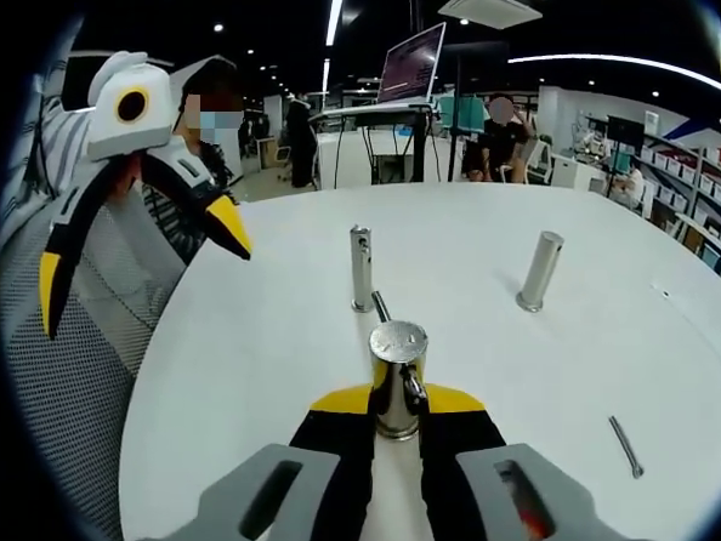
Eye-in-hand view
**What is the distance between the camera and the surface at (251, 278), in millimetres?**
239 mm.

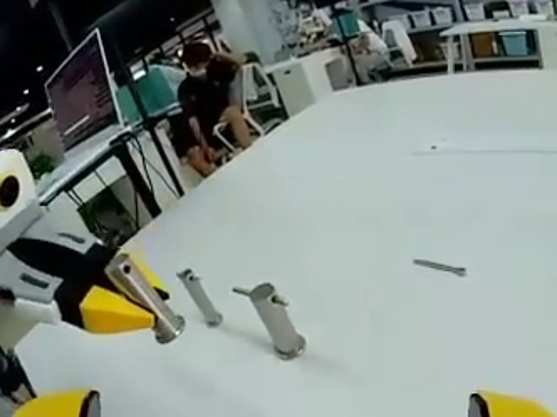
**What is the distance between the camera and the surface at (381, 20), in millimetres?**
4445 mm.

